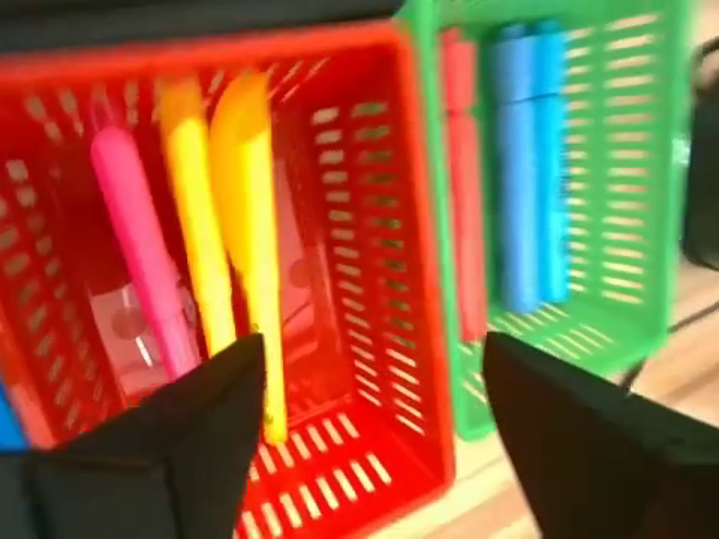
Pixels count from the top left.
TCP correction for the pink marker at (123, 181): left 6.3 cm; up 3.6 cm
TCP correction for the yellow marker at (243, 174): left 3.4 cm; up 3.7 cm
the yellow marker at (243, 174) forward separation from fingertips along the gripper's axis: 3.1 cm
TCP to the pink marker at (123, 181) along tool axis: 2.4 cm
